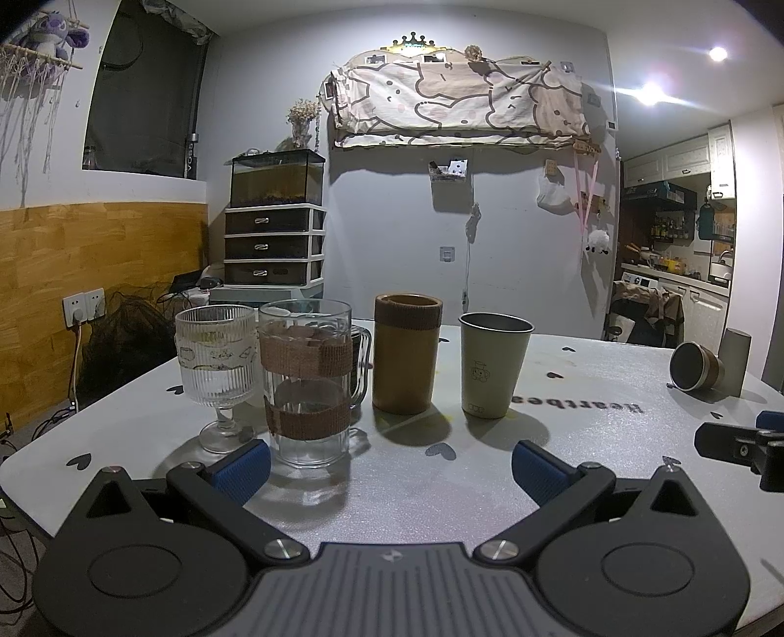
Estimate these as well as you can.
- the beige metal cup at pixel <494, 341> grip opening (centimeters): 6.2
- the tan cylinder cup at pixel <406, 319> grip opening (centimeters): 6.3
- the beige metal cup at pixel <494, 341> actual length (centimeters): 11.5
- Euclidean the beige metal cup at pixel <494, 341>–the tan cylinder cup at pixel <406, 319> (centimeters): 8.6
